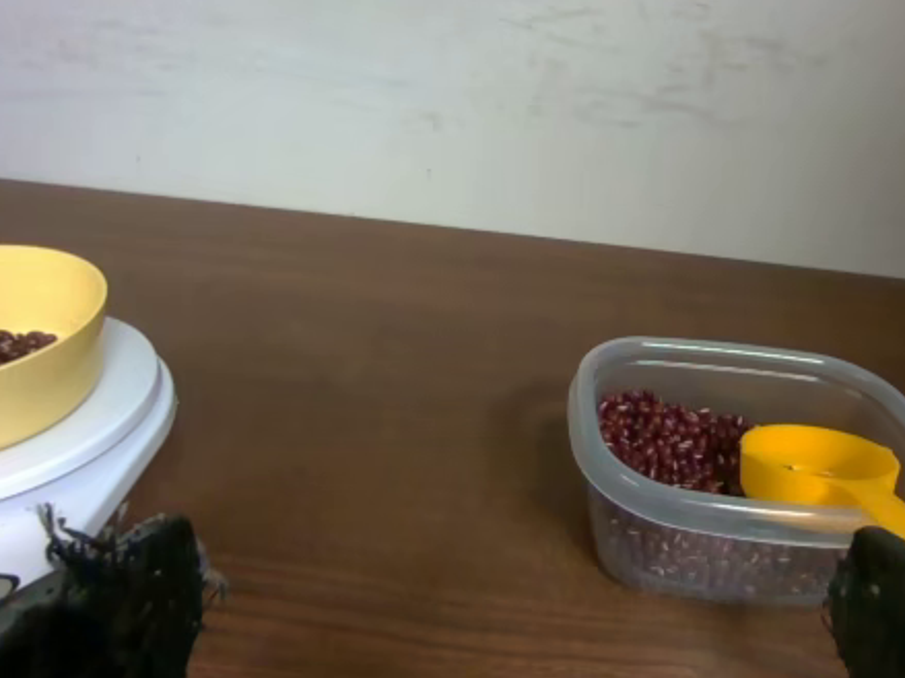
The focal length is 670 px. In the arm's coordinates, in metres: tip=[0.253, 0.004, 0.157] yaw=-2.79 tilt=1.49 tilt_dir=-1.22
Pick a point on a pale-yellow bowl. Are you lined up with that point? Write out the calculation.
Pale-yellow bowl: at (21, 289)
Going straight down, the gripper lands: below the picture
Error right in the picture ≈ -0.245 m
Error up in the picture ≈ 0.225 m
Picture right, in the arm's axes = (cos(yaw), sin(yaw)) = (cos(-2.79), sin(-2.79)) = (-0.939, -0.344)
Picture up, in the arm's axes = (-sin(yaw), cos(yaw)) = (0.344, -0.939)
Move = error right * picture right + error up * picture up = -0.245 * (-0.939, -0.344) + 0.225 * (0.344, -0.939) = (0.307, -0.127) m
New position = tip + move = (0.253, 0.004) + (0.307, -0.127) = (0.560, -0.123) m
Length of the move = sqrt(0.307^2 + (-0.127)^2) = 0.332 m
Lined up (within 0.02 m)? 0.332 >= 0.02, so no
